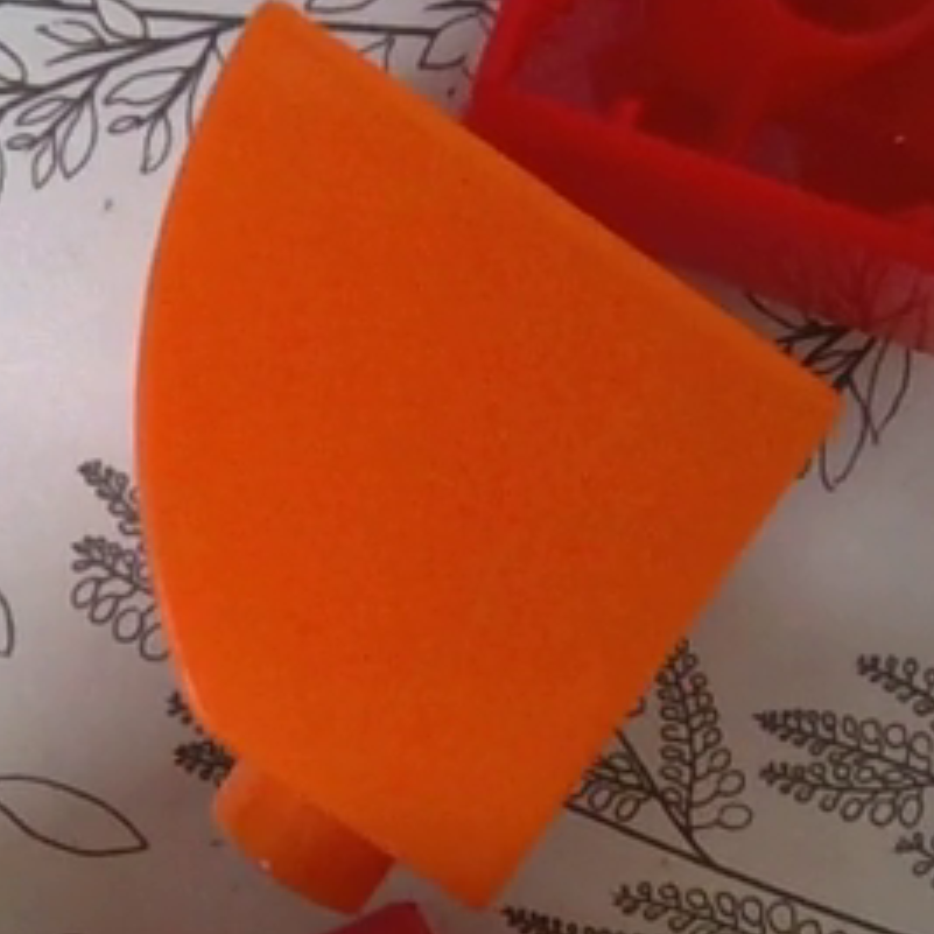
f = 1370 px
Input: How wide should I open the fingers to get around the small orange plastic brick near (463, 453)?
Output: 27 mm.
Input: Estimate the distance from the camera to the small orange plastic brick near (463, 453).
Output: 61 mm.
